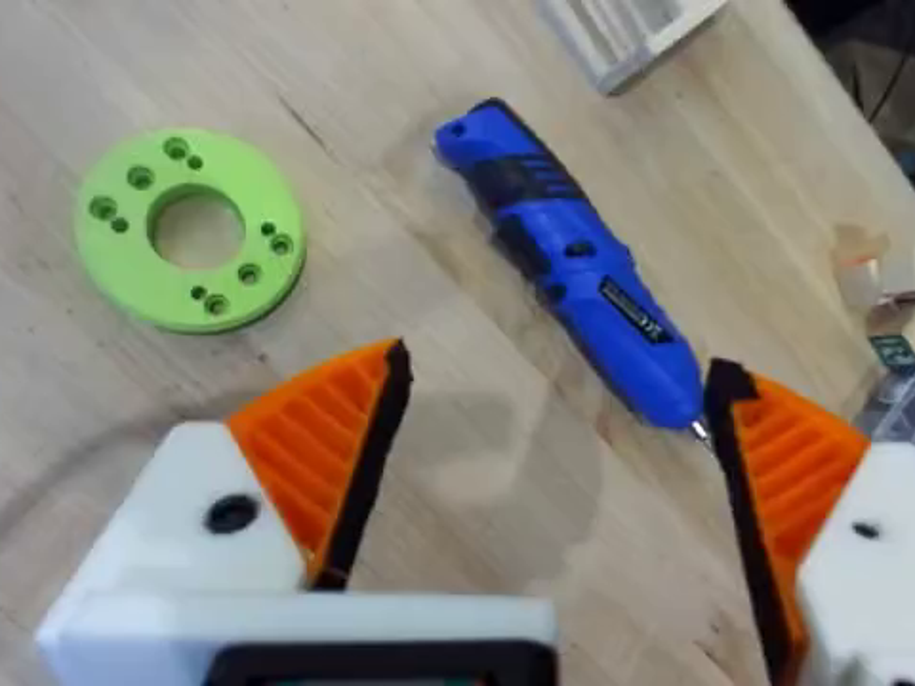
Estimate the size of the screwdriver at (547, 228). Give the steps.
True size ≈ 20.1 cm
Endpoints: (460, 115), (699, 424)
Size in the image = √((699 - 460)² + (424 - 115)²) = 391 px
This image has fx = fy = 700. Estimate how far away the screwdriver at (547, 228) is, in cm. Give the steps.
Depth = focal length · true size / size in the image = 700 · 20.1 / 391 = 36.0 cm
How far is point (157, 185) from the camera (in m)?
0.291
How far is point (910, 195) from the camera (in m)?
0.518
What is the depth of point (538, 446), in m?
0.376
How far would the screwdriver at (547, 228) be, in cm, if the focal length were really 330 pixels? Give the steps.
Depth = focal length · true size / size in the image = 330 · 20.1 / 391 = 17.0 cm
